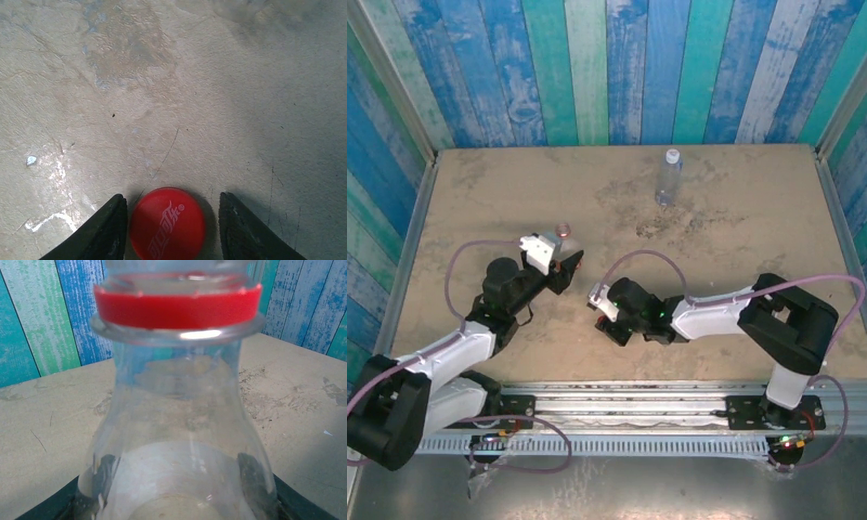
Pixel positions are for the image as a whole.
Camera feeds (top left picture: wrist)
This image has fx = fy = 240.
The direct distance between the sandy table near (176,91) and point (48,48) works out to 7.1 centimeters.
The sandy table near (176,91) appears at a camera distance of 11.2 centimeters.
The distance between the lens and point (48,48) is 12.0 centimeters.
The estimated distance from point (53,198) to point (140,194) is 3.8 centimeters.
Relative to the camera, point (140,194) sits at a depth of 10.2 centimeters.
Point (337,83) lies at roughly 11.1 centimeters from the camera.
